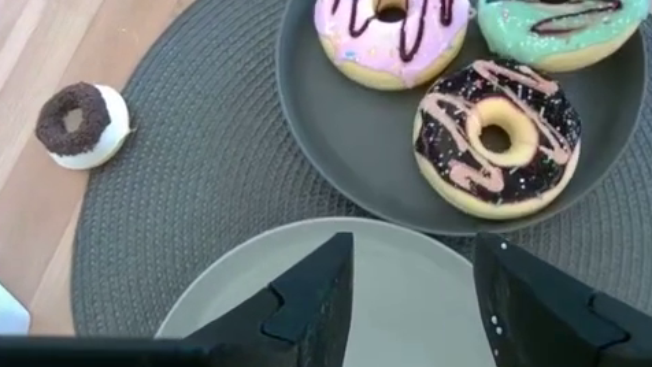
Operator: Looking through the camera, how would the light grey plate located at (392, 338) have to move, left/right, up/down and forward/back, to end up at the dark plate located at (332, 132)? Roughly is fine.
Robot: Left 31 mm, then up 104 mm, then forward 23 mm
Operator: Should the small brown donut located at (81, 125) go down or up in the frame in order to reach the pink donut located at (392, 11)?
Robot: Up
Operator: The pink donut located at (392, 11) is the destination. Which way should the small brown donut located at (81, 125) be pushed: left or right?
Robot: Right
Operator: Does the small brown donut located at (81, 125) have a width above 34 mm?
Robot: Yep
